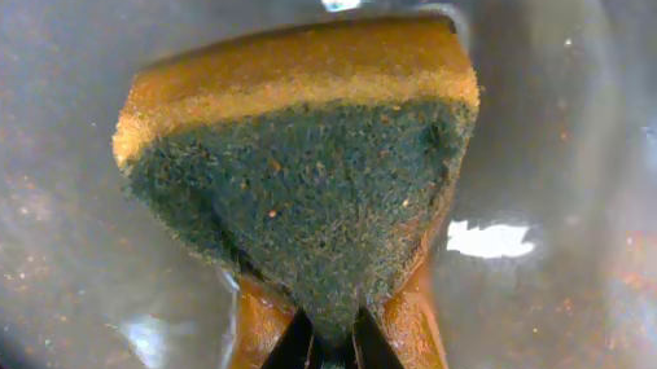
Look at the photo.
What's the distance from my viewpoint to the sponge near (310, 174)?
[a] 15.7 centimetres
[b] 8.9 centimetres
[b]
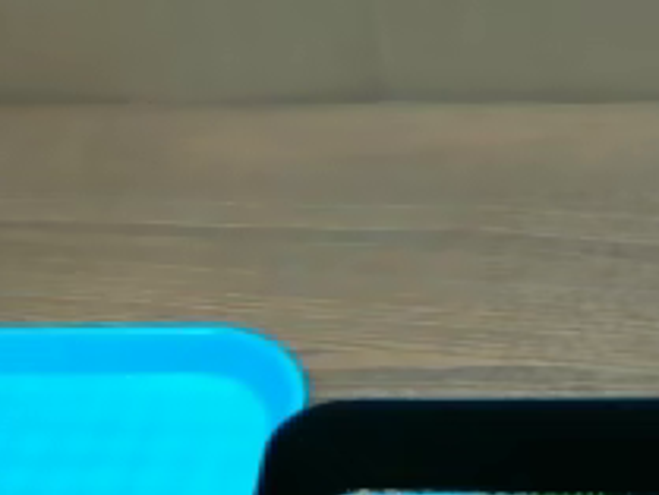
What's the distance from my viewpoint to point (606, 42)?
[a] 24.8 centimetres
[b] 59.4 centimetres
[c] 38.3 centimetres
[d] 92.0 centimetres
[b]
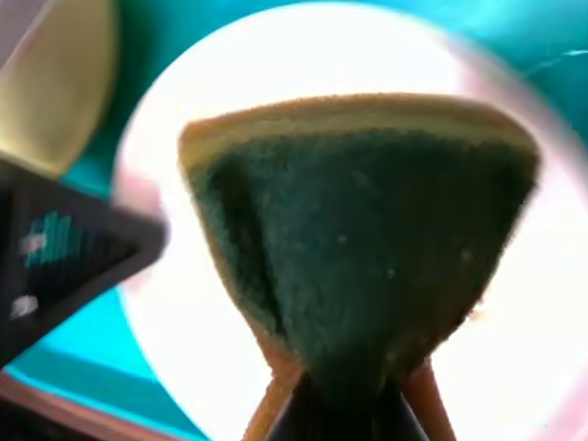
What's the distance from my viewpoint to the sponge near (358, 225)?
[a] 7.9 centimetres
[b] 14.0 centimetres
[a]
